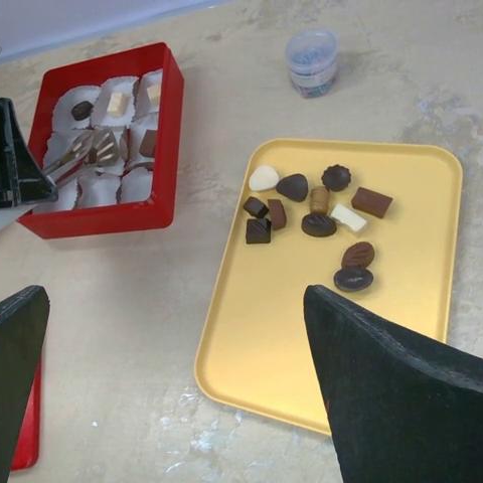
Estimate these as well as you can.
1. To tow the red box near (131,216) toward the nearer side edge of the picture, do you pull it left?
yes
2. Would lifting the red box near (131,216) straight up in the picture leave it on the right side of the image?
no
